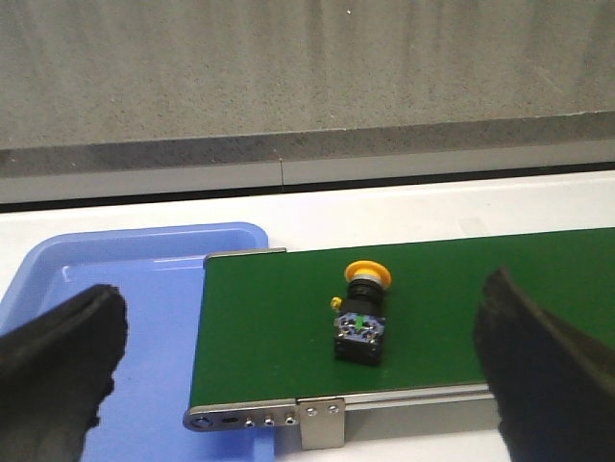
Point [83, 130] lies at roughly 58.1 centimeters from the camera.
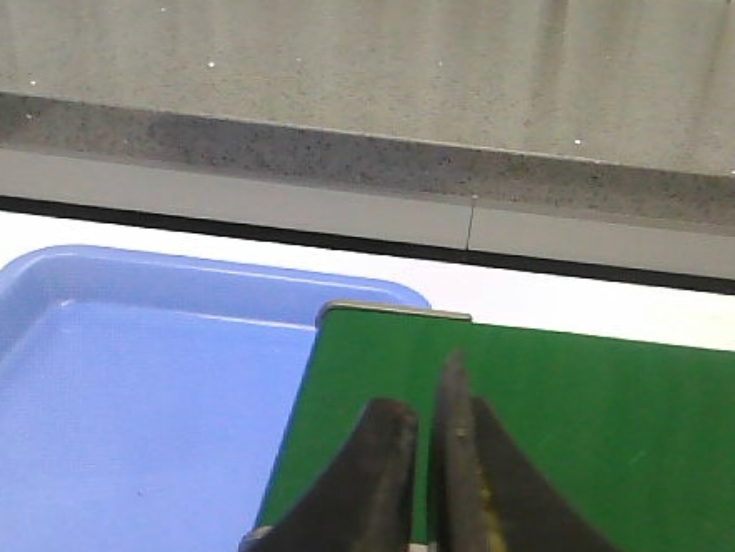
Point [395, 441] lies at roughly 9.9 centimeters from the camera.
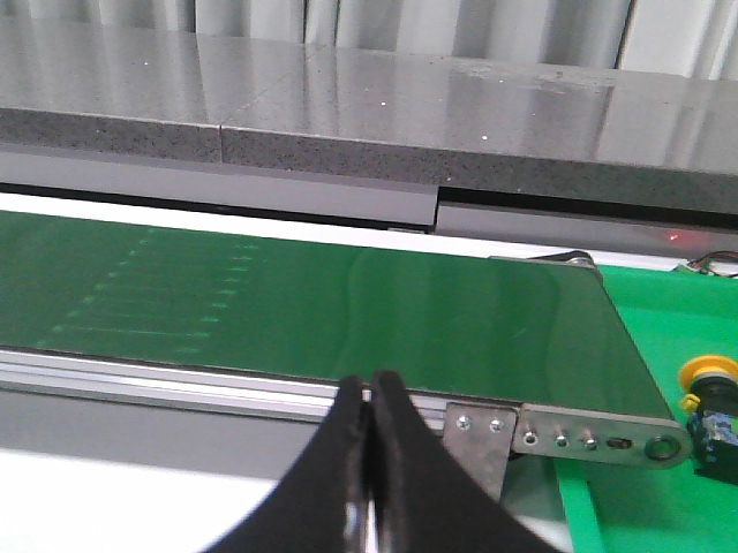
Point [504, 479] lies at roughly 31.5 centimeters from the camera.
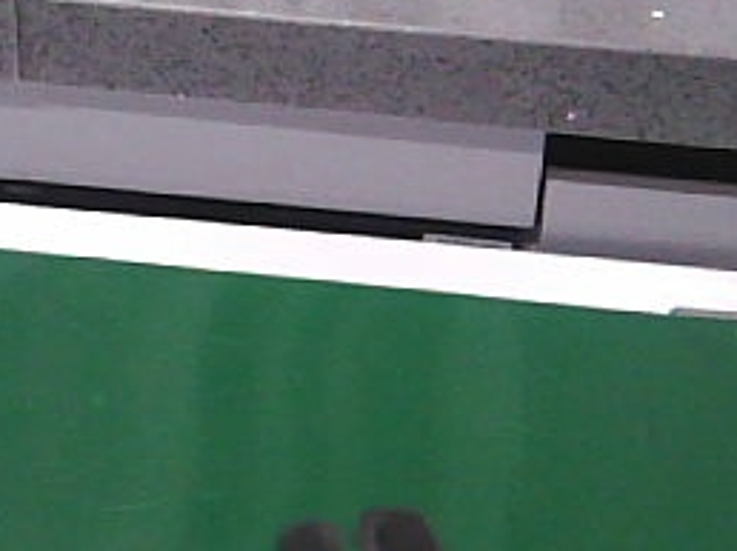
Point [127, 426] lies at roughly 34.0 centimeters from the camera.
